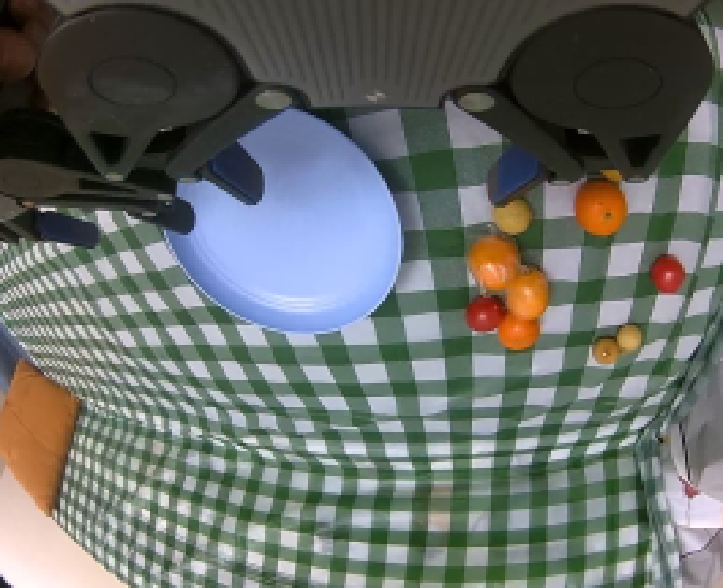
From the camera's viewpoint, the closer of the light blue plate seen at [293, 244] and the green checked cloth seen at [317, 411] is the light blue plate.
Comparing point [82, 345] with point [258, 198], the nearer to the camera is point [258, 198].
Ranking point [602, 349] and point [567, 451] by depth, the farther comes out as point [567, 451].
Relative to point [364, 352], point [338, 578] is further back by 0.069 m.
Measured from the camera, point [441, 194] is 0.220 m away.
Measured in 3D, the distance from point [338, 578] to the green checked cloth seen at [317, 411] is 0.296 m.
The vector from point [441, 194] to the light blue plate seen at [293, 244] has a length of 0.121 m.
